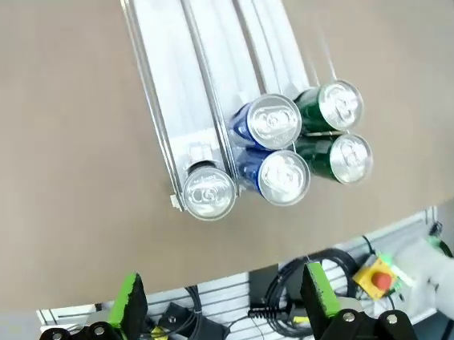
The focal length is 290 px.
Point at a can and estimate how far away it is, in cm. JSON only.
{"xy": [268, 122], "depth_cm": 25.6}
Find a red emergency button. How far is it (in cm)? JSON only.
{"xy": [380, 280], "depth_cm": 49.7}
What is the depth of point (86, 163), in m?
0.395
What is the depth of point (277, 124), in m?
0.256
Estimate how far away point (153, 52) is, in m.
0.364
